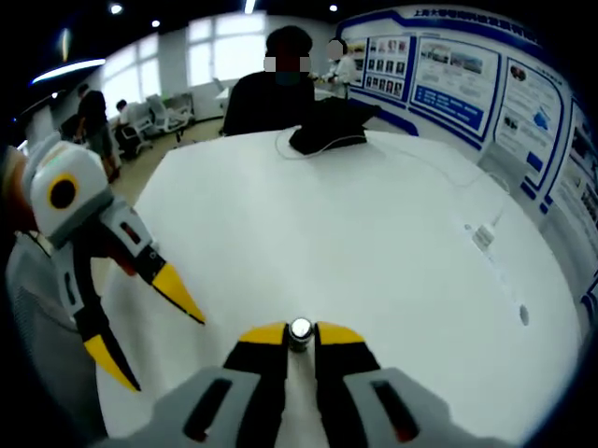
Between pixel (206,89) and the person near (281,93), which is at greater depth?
pixel (206,89)
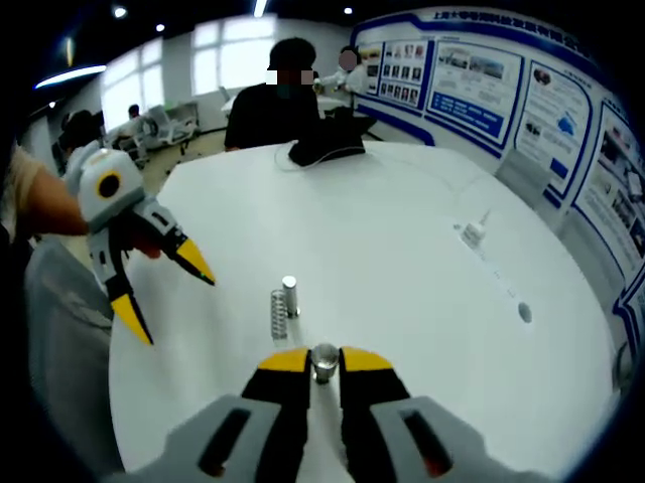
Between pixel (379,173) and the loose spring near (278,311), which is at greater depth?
pixel (379,173)
